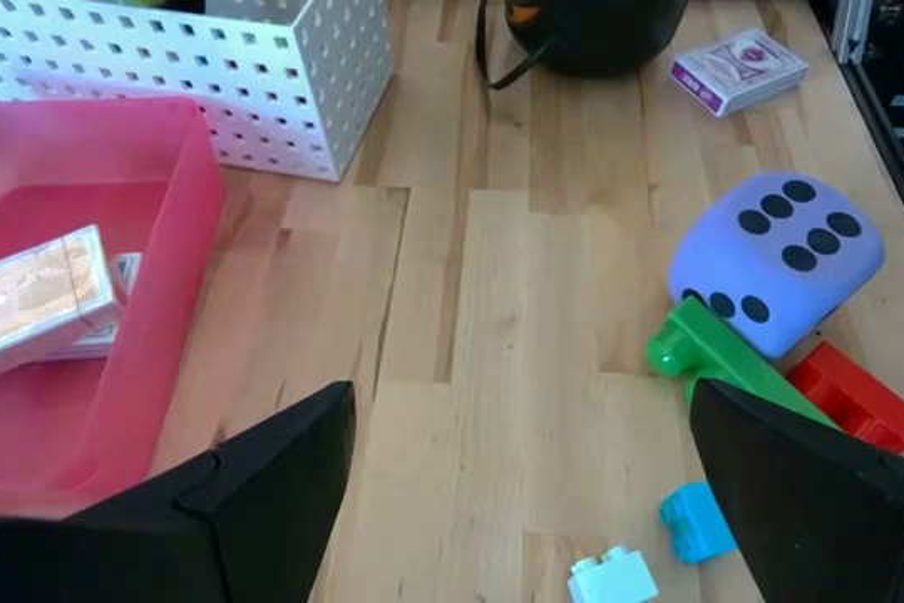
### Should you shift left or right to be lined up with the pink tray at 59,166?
Left.

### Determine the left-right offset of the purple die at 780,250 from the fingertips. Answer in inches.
Right: 5.6 in.

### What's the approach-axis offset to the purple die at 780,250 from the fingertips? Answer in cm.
About 16.9 cm.

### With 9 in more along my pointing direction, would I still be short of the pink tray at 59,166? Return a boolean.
True

